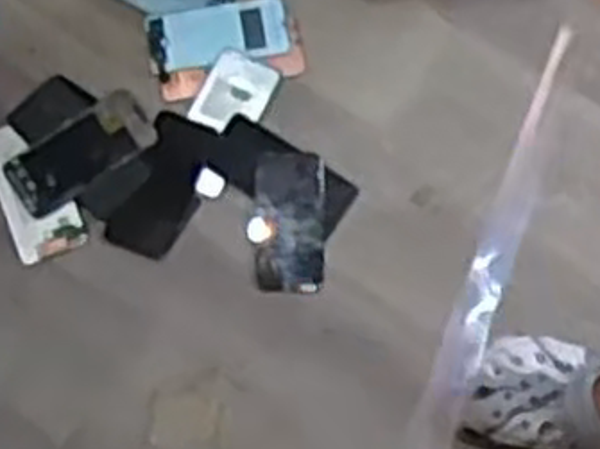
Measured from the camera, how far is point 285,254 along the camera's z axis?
1.314 m

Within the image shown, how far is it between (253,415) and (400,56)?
1.341ft

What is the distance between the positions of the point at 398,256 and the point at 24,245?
386 millimetres

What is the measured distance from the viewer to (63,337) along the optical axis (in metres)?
1.297

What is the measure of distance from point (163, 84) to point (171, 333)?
0.278m

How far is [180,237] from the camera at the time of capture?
4.345 feet

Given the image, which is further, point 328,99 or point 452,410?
point 328,99

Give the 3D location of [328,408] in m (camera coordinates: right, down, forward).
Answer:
(0.028, 0.180, 1.267)

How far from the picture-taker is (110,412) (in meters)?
1.269

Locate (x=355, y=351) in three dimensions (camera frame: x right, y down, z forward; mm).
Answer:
(55, 126, 1284)

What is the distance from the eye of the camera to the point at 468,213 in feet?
4.402

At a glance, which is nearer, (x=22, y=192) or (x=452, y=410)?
(x=452, y=410)

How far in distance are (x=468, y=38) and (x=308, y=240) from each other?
27.9cm

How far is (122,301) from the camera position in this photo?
130.2 centimetres

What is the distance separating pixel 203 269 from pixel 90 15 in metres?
0.323

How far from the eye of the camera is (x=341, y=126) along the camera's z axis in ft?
4.431

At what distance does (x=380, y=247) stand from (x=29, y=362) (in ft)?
1.221

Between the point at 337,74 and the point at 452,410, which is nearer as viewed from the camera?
the point at 452,410

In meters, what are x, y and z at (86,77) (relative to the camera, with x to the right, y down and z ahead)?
(-0.231, -0.159, 1.386)

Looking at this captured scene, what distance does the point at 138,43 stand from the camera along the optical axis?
1395mm

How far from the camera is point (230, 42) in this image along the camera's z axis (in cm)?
138.8
